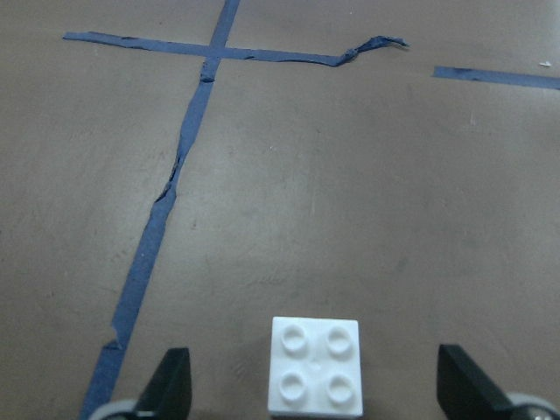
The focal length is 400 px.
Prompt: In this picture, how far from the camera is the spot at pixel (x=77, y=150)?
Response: 0.218 meters

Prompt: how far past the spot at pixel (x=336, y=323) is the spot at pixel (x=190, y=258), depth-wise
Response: 0.036 meters

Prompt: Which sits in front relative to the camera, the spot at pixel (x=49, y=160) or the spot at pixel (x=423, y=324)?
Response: The spot at pixel (x=423, y=324)

